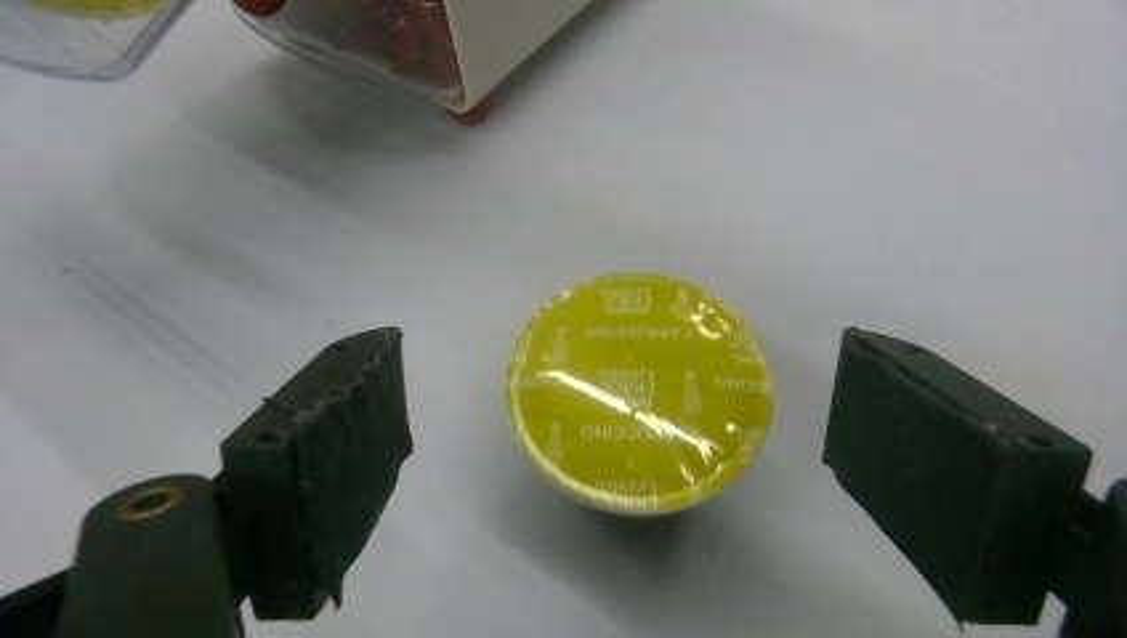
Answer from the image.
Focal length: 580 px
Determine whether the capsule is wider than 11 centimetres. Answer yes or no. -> No.
